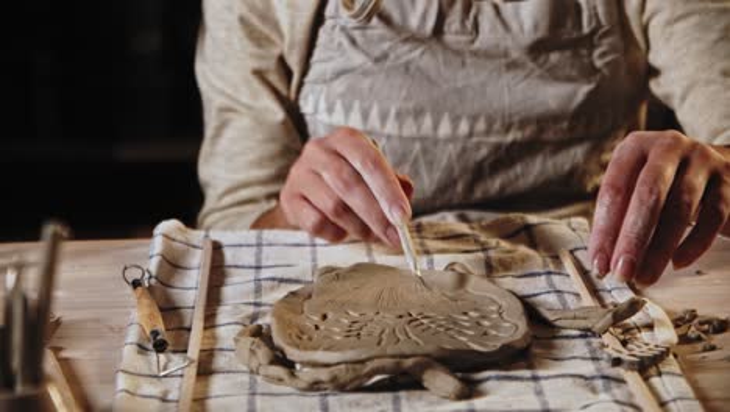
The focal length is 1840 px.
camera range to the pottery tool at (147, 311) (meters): 1.34
